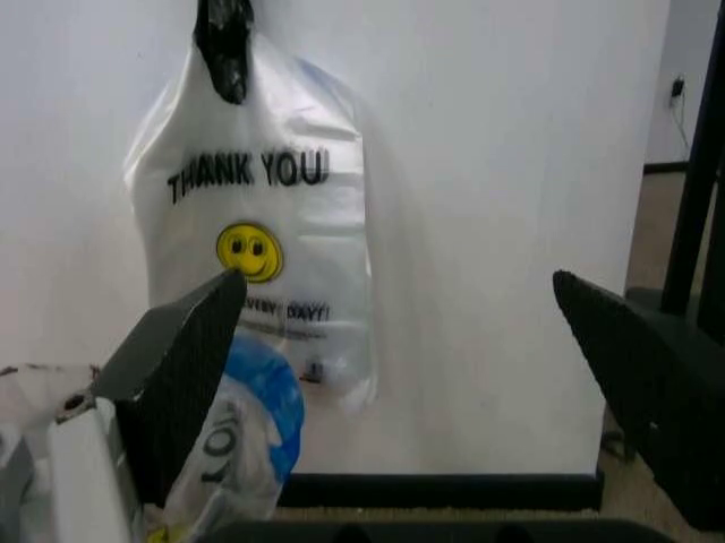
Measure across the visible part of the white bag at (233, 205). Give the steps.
Physical size: about 26.3 cm
Endpoints: (135, 211), (364, 198)
Size in the image = sqrt((364 - 135)^2 + (211 - 198)^2) = 229 px
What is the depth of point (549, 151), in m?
0.458
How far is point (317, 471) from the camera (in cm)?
61.4
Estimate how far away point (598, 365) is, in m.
0.100
